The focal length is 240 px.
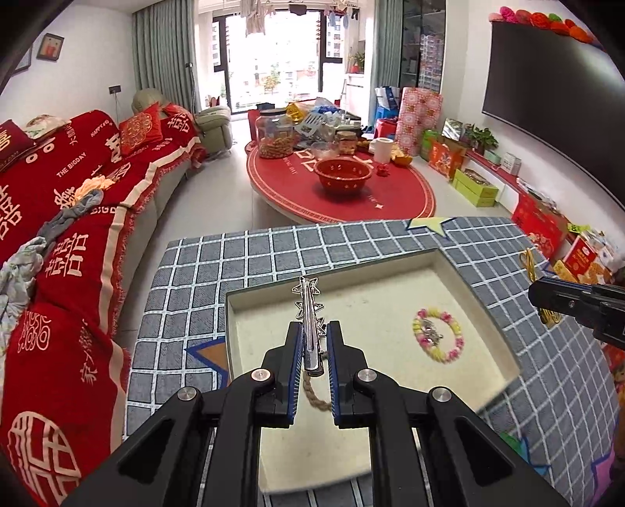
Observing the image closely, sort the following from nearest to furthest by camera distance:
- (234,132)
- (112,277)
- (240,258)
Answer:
(240,258) < (112,277) < (234,132)

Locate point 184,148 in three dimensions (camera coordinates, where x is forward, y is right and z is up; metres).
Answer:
(1.434, -0.966, 0.871)

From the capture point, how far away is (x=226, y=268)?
1.088 ft

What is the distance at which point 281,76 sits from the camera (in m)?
3.216

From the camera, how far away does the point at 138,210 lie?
0.809m

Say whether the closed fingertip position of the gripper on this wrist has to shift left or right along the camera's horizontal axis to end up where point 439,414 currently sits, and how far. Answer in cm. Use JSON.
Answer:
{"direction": "right", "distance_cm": 3.6}

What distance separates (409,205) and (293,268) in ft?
1.672

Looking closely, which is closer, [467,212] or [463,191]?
[467,212]

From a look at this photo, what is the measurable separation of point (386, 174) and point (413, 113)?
1.751 metres

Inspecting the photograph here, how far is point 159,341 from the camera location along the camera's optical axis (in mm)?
241

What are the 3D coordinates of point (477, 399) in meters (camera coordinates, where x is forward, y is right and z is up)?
(0.189, 0.176, -0.145)

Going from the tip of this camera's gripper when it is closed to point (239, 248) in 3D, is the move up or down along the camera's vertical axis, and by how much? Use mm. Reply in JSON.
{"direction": "up", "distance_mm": 63}

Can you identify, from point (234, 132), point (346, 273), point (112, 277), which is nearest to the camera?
point (346, 273)

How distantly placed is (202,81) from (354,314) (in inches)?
143.72

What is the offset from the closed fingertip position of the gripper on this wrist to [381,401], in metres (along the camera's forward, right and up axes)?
(-0.068, 0.020, -0.006)

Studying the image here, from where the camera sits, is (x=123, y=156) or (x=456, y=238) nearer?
(x=456, y=238)

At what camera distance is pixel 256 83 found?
10.570ft

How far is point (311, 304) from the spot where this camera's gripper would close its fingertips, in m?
0.016

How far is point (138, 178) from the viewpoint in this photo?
0.919 metres

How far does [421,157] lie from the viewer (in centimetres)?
223.3

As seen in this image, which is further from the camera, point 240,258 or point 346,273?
point 240,258

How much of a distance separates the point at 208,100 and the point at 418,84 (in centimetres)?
319.5

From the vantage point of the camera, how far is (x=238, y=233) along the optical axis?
37.9 centimetres

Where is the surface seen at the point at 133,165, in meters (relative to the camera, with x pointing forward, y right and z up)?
(1.003, -1.040, 0.579)

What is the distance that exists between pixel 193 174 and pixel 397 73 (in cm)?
280.4

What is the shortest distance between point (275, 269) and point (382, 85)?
3.325m

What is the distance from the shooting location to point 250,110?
1.278 m
